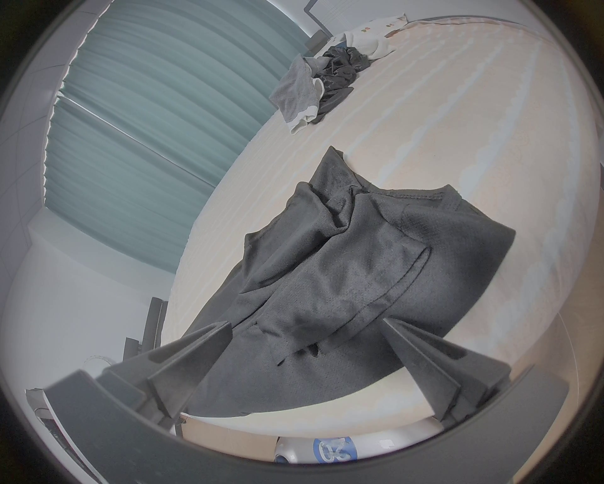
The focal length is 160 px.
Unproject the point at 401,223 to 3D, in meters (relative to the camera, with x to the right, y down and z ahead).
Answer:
(0.070, -0.013, 0.103)

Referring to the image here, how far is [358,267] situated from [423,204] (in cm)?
7.0

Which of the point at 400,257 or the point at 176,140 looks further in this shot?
the point at 176,140

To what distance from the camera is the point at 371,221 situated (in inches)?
4.66

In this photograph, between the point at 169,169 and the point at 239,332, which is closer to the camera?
the point at 239,332

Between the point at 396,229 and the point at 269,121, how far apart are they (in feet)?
3.950

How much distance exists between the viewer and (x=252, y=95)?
3.588 feet

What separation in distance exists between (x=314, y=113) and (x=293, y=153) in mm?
102

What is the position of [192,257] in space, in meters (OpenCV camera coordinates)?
(-0.513, 0.073, 0.681)

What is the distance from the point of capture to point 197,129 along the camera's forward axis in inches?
44.68

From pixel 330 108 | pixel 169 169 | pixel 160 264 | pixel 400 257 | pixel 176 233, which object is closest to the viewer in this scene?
pixel 400 257

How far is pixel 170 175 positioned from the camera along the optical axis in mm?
1305

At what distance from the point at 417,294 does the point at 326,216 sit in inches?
3.23

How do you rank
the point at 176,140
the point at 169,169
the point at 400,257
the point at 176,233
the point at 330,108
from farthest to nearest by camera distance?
the point at 176,233, the point at 169,169, the point at 176,140, the point at 330,108, the point at 400,257

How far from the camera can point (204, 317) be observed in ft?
0.917

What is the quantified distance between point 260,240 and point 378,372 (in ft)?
0.640

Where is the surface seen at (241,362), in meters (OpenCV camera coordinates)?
(-0.070, 0.140, 0.158)

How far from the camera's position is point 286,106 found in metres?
0.376

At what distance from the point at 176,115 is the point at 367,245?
1.818 m

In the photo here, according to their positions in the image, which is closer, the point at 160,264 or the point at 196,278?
the point at 196,278

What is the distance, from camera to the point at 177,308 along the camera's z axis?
0.568 metres

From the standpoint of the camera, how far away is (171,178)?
1328mm

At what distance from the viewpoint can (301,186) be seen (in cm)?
19.1
